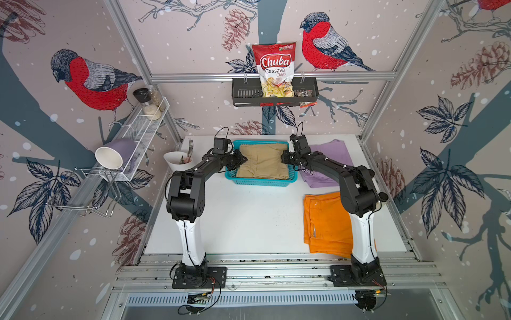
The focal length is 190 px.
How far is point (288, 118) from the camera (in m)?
1.193
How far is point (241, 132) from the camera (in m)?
1.262
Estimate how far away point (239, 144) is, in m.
1.068
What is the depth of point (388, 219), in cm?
91.3
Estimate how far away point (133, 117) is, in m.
0.820
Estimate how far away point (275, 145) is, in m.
1.055
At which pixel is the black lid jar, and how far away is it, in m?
(144, 98), 0.795 m
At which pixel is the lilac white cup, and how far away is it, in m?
(114, 155), 0.619 m
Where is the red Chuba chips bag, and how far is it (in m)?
(277, 77), 0.854 m
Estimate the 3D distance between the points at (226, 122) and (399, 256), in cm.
109.8
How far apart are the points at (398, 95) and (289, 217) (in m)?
0.829
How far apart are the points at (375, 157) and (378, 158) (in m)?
0.027
